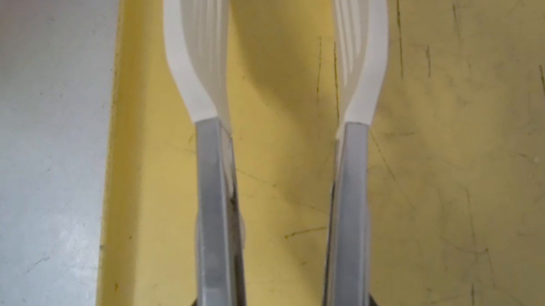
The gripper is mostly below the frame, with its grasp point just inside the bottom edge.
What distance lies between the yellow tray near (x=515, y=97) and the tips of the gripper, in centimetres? ~13.7 cm.
